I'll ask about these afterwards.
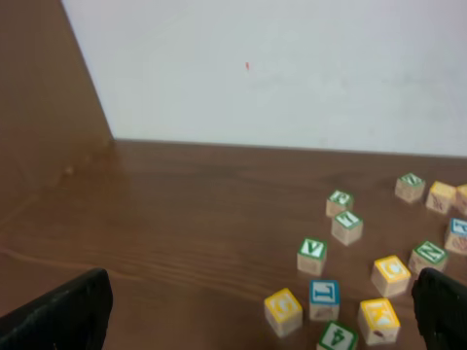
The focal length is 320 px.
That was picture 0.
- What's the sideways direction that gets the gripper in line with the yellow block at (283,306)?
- Right.
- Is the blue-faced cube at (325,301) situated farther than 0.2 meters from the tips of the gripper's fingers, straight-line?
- Yes.
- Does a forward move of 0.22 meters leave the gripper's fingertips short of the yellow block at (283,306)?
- No.
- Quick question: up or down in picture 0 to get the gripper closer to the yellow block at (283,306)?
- Down.
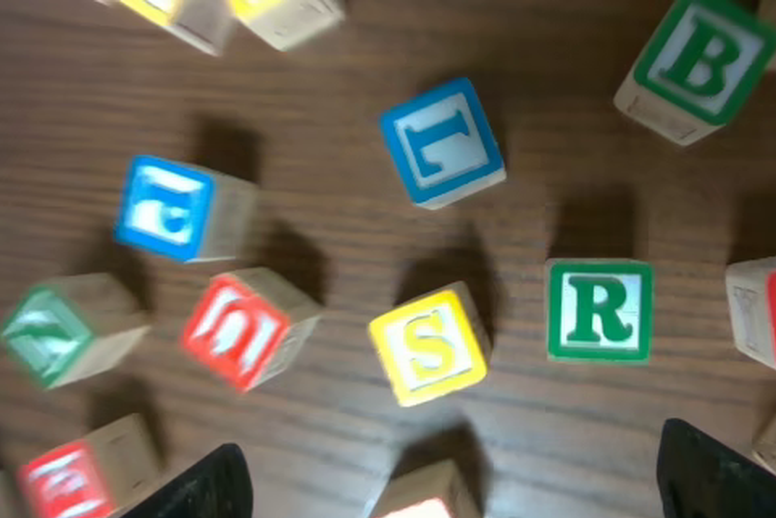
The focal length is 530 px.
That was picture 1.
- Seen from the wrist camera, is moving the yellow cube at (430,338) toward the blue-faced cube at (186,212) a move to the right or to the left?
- Left.
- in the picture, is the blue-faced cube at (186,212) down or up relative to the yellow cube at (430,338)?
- Up.
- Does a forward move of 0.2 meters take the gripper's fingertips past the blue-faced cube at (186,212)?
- Yes.
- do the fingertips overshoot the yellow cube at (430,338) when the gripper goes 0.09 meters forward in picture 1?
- Yes.
